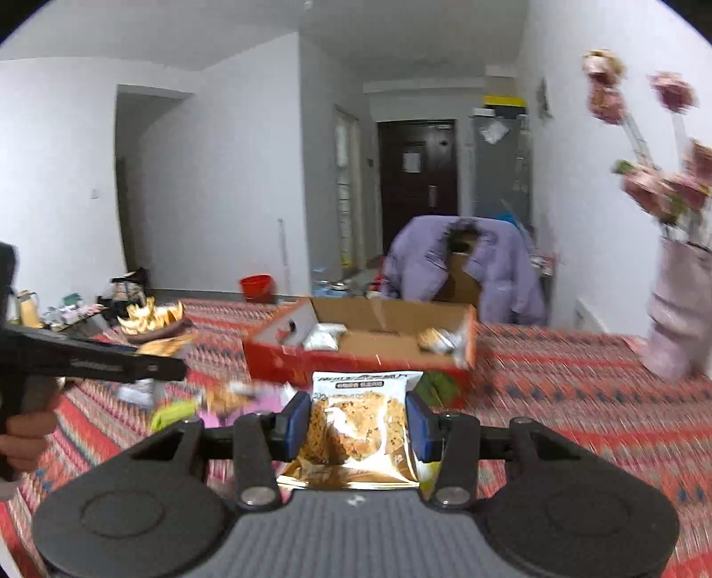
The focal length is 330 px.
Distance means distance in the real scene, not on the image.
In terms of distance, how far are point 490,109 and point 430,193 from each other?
1.999 metres

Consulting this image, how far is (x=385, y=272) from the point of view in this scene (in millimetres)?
1428

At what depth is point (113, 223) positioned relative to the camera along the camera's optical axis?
7.256 feet

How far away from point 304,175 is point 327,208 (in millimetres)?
585

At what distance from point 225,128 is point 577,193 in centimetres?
307.3

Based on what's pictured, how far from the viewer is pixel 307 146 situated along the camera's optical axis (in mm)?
2684

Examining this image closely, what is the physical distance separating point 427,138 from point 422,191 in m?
0.790

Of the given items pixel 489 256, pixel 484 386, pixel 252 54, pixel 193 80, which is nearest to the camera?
pixel 484 386

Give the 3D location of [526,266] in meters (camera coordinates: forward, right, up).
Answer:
(1.105, 0.620, 0.202)

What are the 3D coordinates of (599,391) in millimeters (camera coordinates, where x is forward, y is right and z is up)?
(393, 361, -106)

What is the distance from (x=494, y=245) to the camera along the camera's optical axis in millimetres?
1118

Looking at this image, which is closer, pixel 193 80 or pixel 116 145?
pixel 193 80

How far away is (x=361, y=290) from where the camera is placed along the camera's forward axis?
11.410 ft

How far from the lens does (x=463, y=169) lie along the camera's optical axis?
4.118 meters

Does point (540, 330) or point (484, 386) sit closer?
point (484, 386)

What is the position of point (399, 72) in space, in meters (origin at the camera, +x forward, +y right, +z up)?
(3.363, 0.530, 3.209)

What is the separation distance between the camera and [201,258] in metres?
3.364

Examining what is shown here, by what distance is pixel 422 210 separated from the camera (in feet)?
14.893

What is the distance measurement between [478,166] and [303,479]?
9.985 ft

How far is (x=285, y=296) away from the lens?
3167 mm

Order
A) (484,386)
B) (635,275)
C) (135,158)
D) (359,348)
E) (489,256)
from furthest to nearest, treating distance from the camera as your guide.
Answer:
1. (135,158)
2. (489,256)
3. (635,275)
4. (359,348)
5. (484,386)

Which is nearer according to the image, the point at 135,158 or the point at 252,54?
the point at 252,54

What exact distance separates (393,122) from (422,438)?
5.003m
